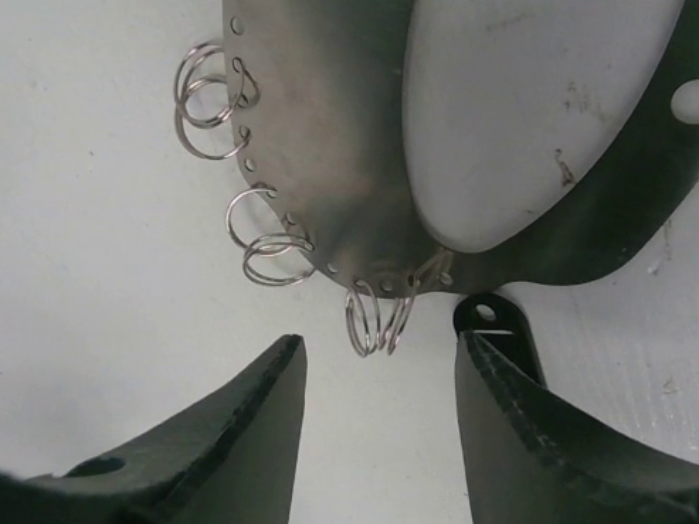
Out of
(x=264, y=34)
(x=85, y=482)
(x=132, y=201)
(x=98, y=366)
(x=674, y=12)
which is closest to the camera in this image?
(x=85, y=482)

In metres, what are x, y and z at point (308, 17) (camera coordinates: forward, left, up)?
(0.151, 0.010, 0.060)

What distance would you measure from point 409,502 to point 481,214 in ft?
0.414

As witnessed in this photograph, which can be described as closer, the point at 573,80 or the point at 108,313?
the point at 573,80

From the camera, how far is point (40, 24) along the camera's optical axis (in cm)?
20.4

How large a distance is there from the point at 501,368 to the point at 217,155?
4.60 inches

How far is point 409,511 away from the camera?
22.9 cm

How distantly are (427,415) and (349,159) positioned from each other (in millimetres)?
89

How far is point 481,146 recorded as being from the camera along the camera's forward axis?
5.68 inches

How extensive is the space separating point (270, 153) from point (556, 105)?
83 mm

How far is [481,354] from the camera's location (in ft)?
0.397

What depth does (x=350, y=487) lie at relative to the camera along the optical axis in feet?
0.790

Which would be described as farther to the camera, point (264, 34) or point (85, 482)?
point (264, 34)

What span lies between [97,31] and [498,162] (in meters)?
0.131

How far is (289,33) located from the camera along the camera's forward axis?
0.510ft

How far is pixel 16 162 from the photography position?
0.251 meters

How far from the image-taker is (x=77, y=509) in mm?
43

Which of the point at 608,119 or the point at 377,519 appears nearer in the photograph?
the point at 608,119

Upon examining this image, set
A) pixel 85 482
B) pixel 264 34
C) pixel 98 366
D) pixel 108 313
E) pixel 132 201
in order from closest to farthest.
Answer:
pixel 85 482
pixel 264 34
pixel 132 201
pixel 108 313
pixel 98 366

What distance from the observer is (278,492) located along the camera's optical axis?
0.099m

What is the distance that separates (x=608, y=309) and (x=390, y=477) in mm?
114

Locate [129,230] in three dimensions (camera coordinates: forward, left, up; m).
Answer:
(0.234, 0.082, 0.012)

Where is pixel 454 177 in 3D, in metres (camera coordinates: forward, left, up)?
(0.153, -0.027, 0.021)
